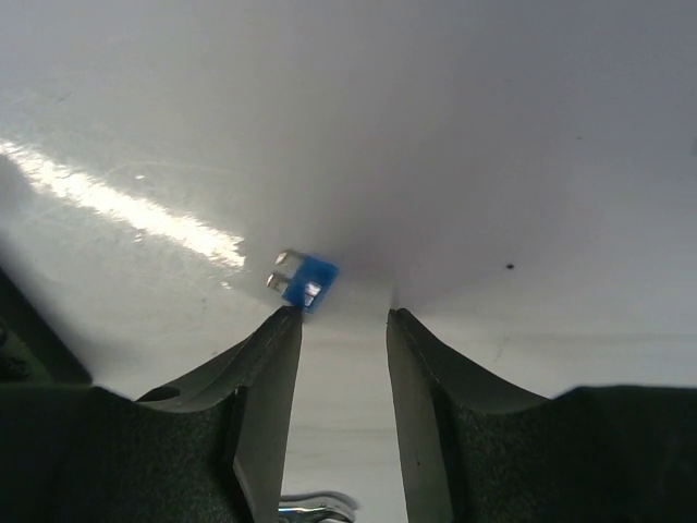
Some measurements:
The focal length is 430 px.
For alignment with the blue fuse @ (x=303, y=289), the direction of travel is left.
